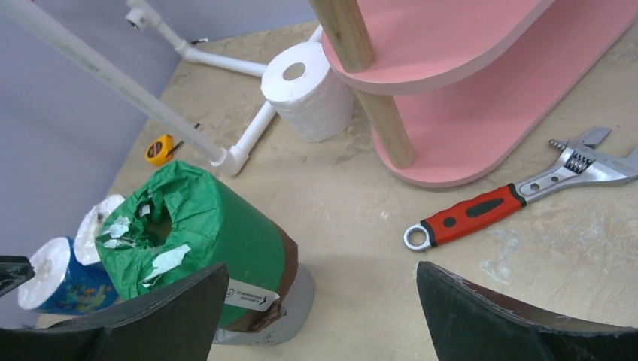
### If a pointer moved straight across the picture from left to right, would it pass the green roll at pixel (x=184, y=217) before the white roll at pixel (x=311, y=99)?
Yes

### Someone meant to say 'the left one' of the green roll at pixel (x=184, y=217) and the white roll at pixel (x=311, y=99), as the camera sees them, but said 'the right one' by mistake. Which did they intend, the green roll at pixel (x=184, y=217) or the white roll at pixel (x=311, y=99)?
The green roll

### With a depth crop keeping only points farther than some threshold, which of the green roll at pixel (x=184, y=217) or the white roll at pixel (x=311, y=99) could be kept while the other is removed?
The white roll

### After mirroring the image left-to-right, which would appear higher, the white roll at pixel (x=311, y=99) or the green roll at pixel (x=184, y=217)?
The white roll

